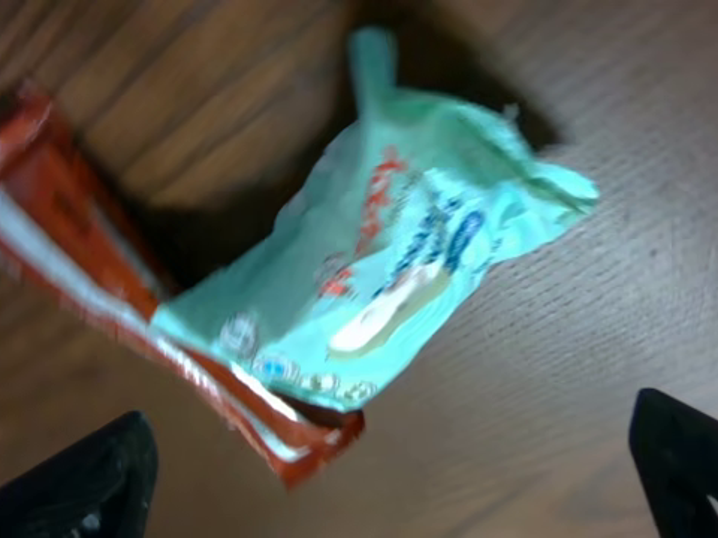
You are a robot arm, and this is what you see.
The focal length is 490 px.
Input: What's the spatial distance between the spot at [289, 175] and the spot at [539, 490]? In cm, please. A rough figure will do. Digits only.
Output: 20
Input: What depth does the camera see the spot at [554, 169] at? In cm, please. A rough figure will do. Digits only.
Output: 12
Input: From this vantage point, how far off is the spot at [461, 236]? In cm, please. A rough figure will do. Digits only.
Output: 12
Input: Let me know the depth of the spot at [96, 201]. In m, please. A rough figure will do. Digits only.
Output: 0.15
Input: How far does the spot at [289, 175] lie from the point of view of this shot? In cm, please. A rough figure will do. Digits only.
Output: 16
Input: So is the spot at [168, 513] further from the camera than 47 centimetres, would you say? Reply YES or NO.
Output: NO
